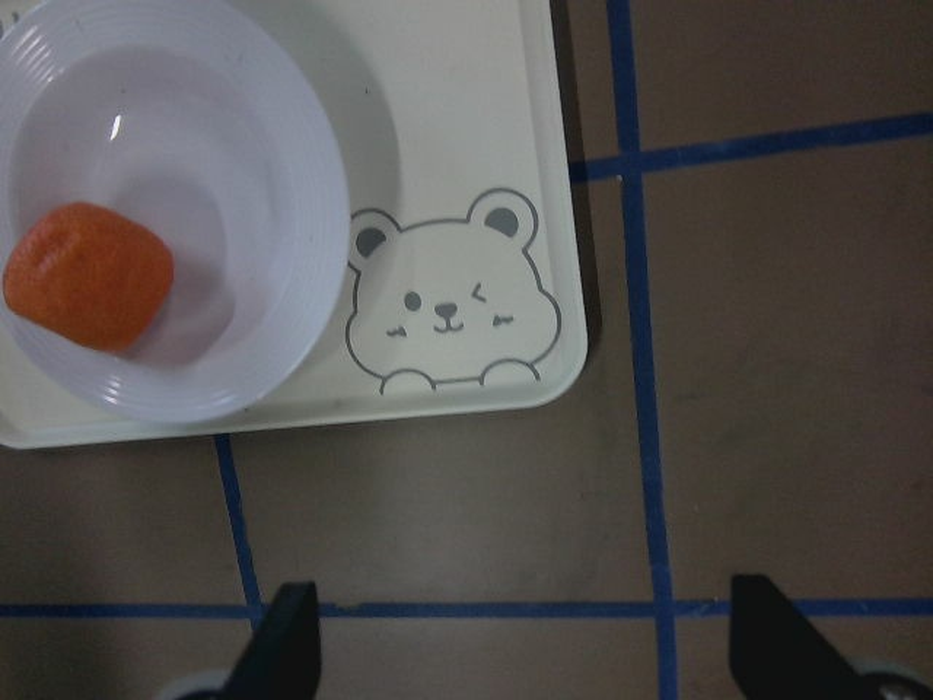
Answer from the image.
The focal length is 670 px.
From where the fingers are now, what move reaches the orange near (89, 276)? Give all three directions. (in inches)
It needs 7.4 inches left, 3.1 inches up and 6.3 inches forward.

